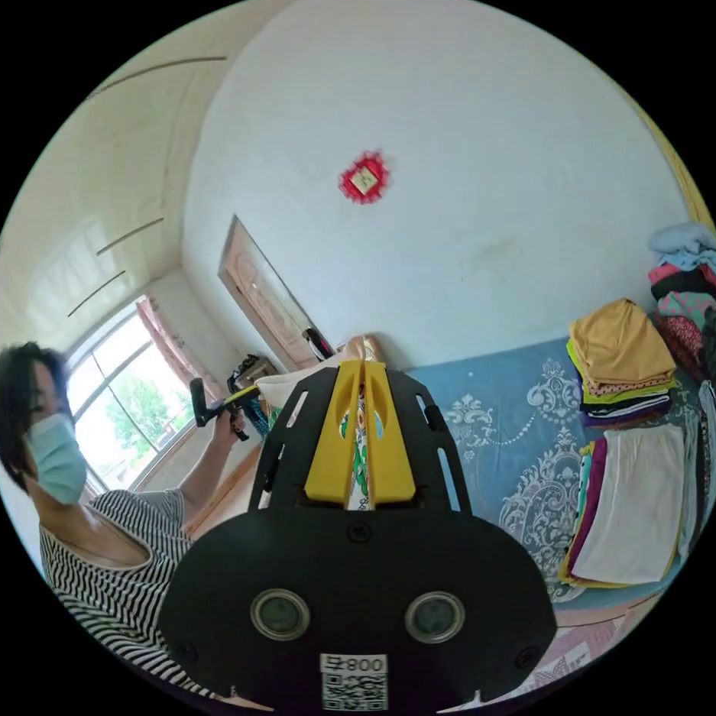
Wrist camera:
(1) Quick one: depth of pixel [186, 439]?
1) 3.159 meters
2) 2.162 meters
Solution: 1
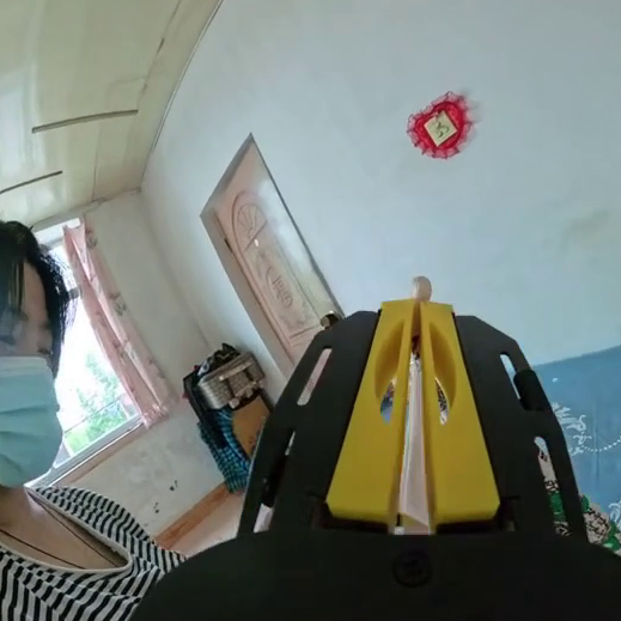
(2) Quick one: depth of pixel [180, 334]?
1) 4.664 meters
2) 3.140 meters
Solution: 1
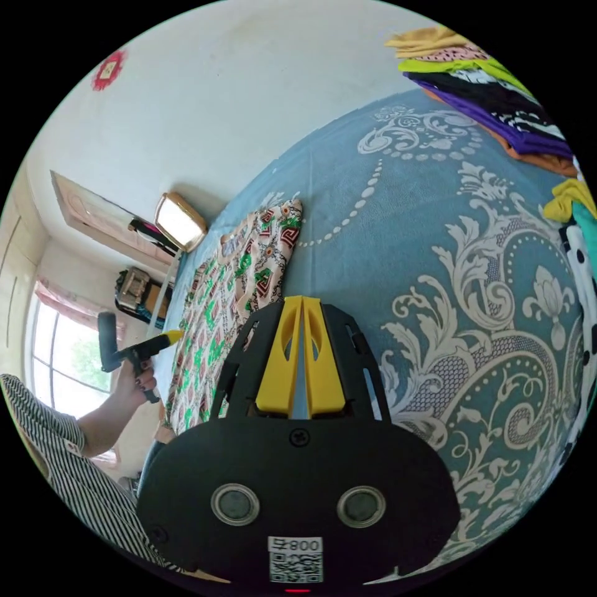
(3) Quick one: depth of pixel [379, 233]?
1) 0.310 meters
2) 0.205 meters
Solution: 2
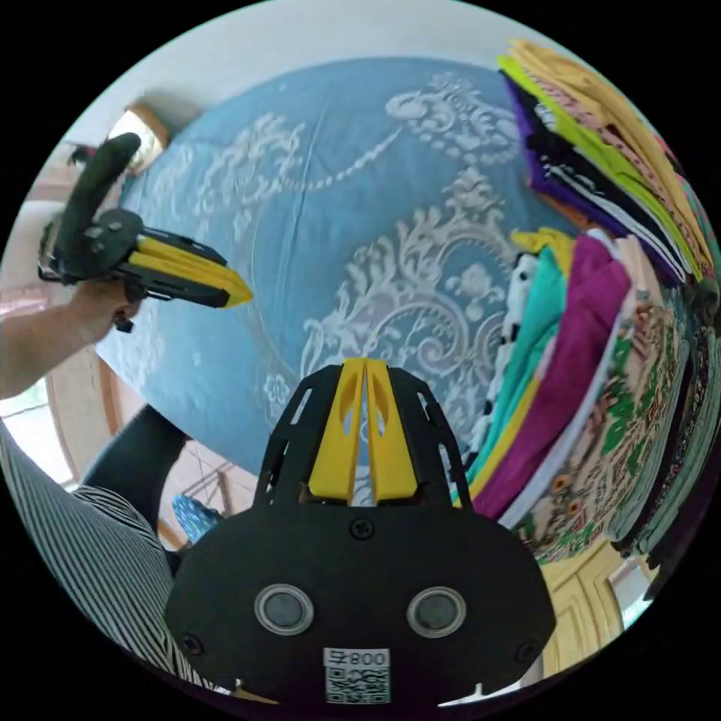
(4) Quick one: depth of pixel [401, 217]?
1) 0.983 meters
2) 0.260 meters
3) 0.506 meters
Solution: 2
